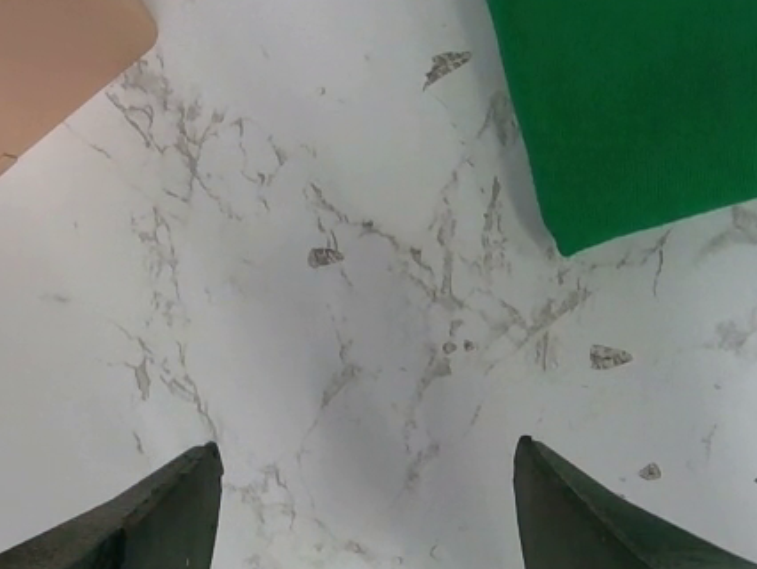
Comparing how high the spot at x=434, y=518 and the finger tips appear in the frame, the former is lower.
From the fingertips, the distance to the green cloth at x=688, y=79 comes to 11.7 cm.
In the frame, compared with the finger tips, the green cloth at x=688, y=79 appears higher.
